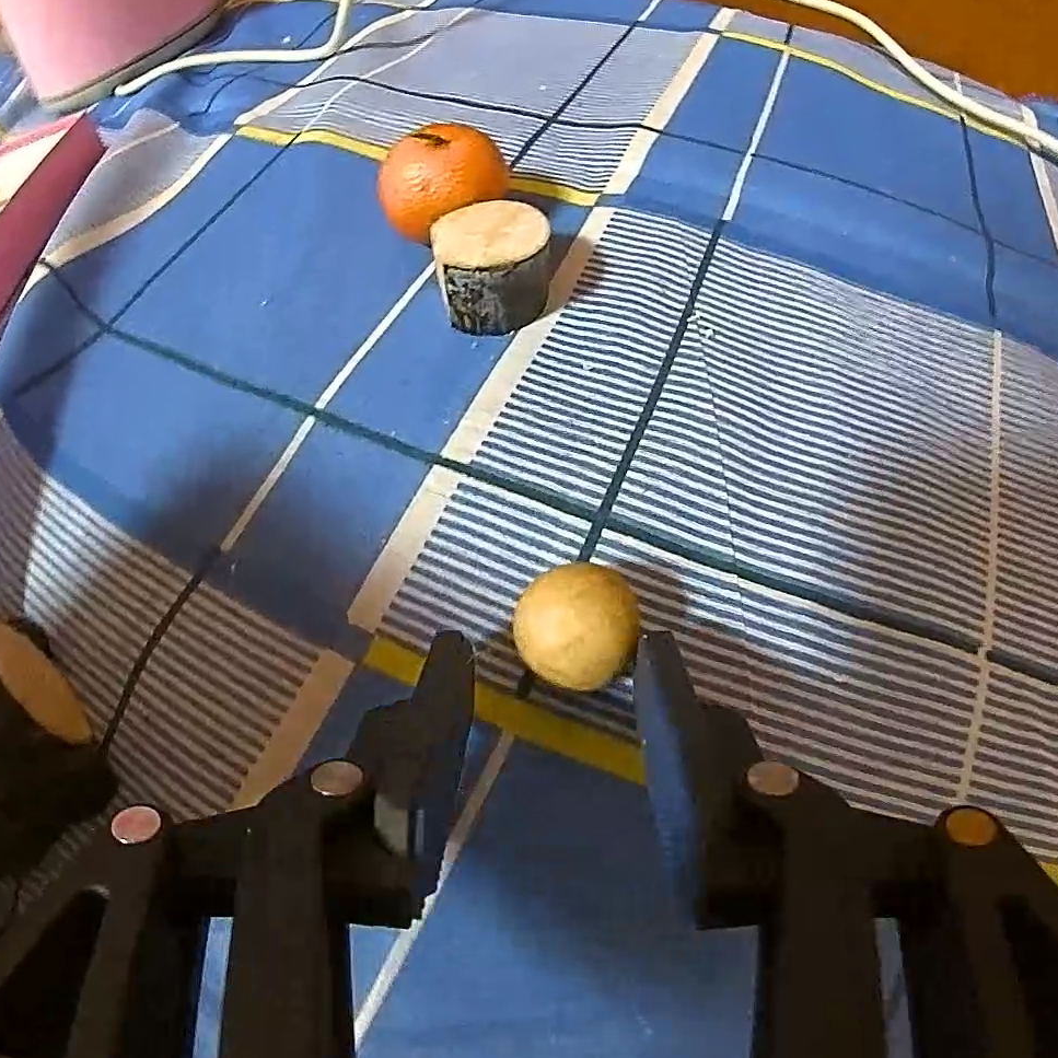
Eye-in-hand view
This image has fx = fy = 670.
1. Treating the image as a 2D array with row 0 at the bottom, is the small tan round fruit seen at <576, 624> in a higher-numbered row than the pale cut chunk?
no
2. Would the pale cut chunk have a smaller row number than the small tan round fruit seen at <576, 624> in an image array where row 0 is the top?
yes
